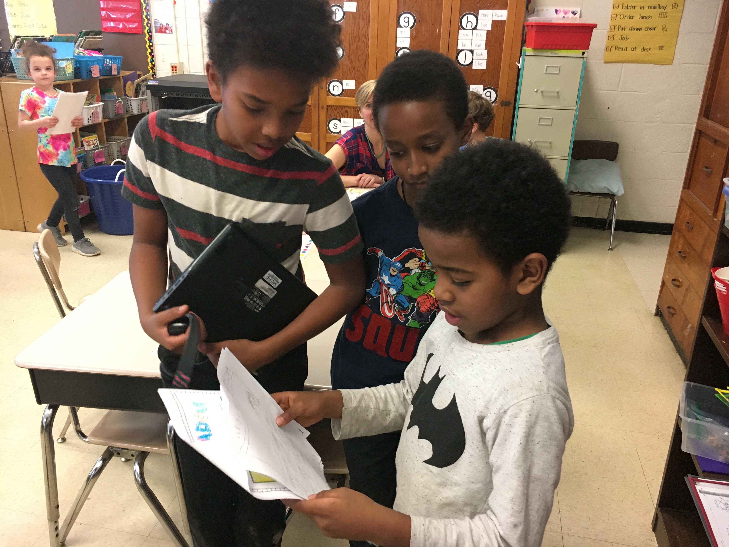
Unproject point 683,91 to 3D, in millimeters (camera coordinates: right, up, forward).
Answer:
(2474, 1415, 4320)

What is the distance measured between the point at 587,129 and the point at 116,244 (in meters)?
3.77

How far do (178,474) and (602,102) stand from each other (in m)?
4.34

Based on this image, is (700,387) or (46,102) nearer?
(700,387)

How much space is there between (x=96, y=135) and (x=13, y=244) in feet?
3.33

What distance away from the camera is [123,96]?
460cm

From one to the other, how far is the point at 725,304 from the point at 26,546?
217cm

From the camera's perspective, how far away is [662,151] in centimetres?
450

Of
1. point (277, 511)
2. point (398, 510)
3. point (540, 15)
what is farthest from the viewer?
point (540, 15)

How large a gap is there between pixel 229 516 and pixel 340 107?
362 cm

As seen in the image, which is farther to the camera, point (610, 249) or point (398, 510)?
point (610, 249)

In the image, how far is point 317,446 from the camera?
1.51 metres

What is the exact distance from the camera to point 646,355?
2867 mm

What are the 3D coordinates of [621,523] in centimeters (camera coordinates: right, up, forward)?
(85, -83, 184)

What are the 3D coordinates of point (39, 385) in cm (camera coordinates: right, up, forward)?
(-81, -28, 139)

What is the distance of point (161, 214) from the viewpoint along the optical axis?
1.02 meters

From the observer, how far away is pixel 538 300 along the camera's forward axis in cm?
81

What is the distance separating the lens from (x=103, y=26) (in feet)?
15.6

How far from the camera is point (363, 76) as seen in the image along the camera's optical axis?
4.20 m

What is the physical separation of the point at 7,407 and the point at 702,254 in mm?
3213

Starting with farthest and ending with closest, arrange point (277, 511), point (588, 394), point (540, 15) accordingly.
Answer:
point (540, 15) > point (588, 394) > point (277, 511)

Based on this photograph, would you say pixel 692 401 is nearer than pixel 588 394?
Yes

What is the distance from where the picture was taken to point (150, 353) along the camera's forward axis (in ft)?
4.67
